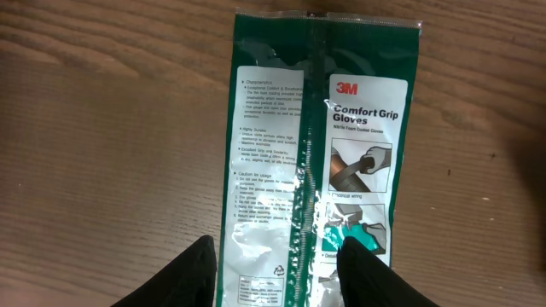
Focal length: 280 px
the glove package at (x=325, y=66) sideways correction (centimeters; positive means left): -3.7
forward distance from the jaw tips along the tool axis to the glove package (centimeters): 13.8
Fingers up or down in cam image for the glove package: up
